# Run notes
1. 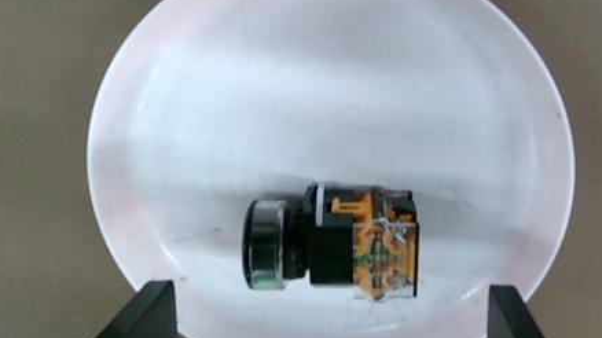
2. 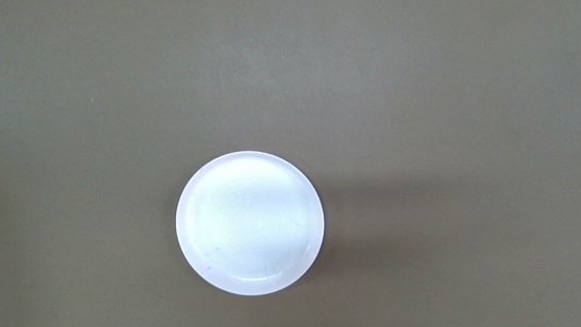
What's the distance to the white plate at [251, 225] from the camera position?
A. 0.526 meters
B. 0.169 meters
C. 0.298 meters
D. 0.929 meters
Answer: A
